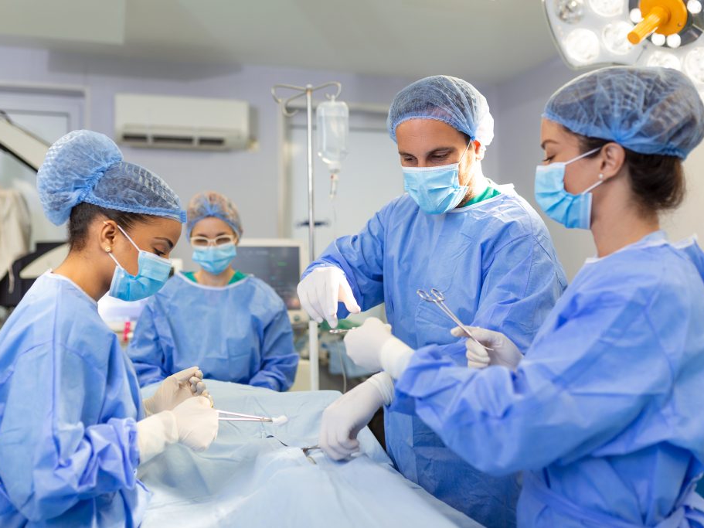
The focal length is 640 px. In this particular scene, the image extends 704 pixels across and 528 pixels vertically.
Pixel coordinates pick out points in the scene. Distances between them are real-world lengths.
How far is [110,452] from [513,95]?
422 centimetres

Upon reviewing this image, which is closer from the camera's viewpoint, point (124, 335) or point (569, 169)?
point (569, 169)

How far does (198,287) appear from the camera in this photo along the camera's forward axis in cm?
264

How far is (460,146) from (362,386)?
2.04 feet

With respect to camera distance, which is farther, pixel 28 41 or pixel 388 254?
pixel 28 41

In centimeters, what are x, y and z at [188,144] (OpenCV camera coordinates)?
(-104, -76, 410)

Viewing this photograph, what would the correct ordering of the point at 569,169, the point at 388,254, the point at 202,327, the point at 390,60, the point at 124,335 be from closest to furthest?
the point at 569,169 < the point at 388,254 < the point at 202,327 < the point at 124,335 < the point at 390,60

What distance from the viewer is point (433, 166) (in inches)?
59.7

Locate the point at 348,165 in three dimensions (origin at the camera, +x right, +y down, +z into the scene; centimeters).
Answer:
(-3, -72, 469)

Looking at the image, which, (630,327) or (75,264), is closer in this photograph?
(630,327)

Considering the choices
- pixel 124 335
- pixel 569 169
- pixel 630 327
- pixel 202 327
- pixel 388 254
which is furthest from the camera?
pixel 124 335

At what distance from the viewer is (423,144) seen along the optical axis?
153 cm

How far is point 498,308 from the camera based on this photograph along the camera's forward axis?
4.26ft

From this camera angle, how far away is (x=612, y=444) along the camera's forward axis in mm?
917

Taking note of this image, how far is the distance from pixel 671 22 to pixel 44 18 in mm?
2943

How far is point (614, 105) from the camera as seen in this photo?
3.26ft

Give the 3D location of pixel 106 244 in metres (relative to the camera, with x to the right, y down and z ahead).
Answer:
(-0.50, -0.04, 1.33)

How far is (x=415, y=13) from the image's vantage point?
3476 millimetres

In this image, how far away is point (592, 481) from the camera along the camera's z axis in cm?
95

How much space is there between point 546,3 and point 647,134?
27.0 inches

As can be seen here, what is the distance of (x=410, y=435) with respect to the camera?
58.6 inches

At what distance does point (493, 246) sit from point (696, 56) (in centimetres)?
59

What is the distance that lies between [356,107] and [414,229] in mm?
3038
